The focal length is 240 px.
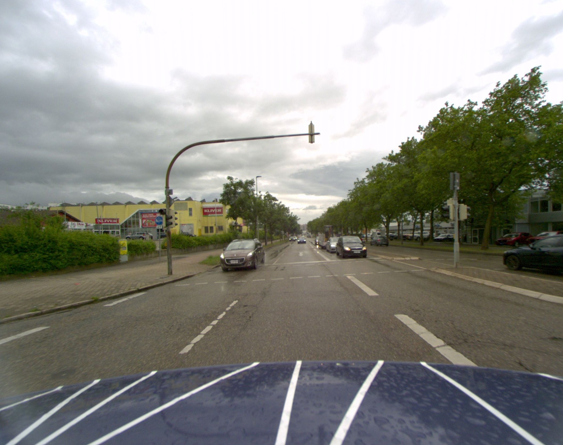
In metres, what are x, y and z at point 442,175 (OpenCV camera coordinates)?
(12.54, -3.64, 18.13)

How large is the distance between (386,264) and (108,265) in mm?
15938

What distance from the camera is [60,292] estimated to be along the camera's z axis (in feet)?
28.1

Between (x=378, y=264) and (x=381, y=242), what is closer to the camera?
(x=378, y=264)

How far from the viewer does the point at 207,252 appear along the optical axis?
27.0 meters

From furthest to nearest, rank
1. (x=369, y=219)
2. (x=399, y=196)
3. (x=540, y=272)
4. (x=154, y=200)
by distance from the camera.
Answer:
(x=154, y=200), (x=369, y=219), (x=399, y=196), (x=540, y=272)

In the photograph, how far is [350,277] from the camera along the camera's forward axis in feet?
30.8

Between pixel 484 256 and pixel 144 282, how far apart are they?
71.6ft

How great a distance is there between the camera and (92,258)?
44.9 ft

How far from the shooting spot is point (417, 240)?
1691 inches

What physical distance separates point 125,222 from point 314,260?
6953 centimetres

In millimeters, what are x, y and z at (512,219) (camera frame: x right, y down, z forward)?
(30022, -401, 29173)

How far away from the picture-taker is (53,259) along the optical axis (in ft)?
38.5

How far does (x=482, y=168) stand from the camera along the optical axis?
1636cm

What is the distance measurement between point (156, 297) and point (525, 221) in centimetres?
4087

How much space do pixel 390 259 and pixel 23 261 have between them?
17.3 m

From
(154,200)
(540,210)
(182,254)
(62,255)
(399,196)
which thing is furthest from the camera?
(154,200)

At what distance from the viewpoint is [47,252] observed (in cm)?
1163

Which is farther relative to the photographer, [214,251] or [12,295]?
[214,251]

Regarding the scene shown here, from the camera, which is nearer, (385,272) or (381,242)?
(385,272)

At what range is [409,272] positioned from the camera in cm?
958

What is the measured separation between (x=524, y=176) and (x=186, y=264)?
22.0 meters

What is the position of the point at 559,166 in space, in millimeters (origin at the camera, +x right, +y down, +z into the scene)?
(17663, -3596, 14295)
